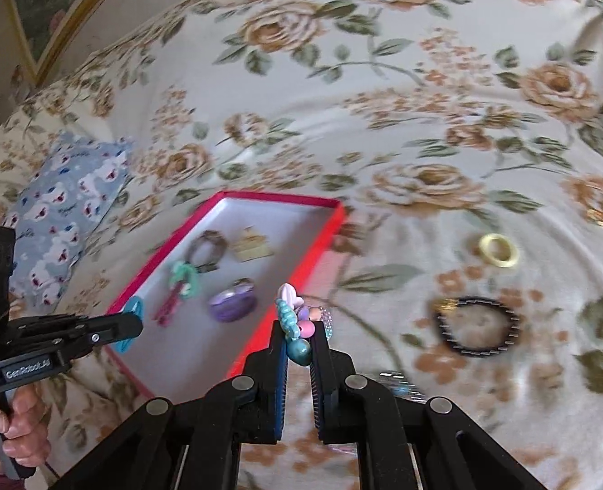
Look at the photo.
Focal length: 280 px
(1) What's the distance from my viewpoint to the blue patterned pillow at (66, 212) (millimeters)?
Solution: 505 mm from the camera.
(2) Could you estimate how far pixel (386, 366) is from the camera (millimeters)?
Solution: It's 183 mm away.
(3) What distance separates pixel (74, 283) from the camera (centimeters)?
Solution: Around 47.0 cm.
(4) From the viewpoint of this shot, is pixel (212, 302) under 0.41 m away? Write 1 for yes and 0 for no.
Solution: 1
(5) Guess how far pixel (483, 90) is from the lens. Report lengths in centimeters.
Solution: Pixel (483, 90) sits about 36.8 cm away.
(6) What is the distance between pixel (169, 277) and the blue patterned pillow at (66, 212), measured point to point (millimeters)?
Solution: Estimated: 462 mm.
